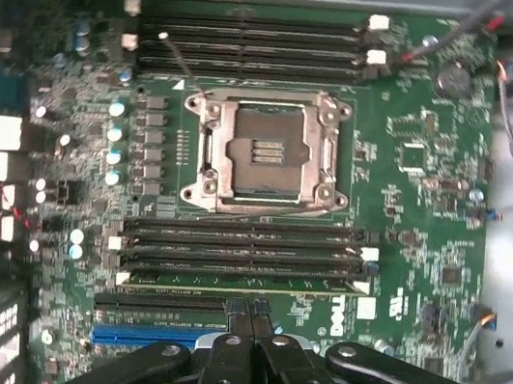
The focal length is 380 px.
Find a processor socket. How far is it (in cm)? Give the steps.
Pixel: (266, 151)
Edge pixels: (198, 149), (337, 156)
Size in pixels = sqrt((337 - 198)^2 + (156 - 149)^2) = 139 px
Actual size ≈ 8.5 cm
Distance from the camera = focal length * actual size / size in pixels = 380 * 8.5 / 139 = 23.2 cm
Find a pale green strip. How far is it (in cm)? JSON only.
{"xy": [242, 287], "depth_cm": 23.5}
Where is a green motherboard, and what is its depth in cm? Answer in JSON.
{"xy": [420, 191], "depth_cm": 24.0}
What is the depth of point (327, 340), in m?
0.240
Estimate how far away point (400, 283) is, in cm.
24.0
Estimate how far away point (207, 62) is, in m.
0.234
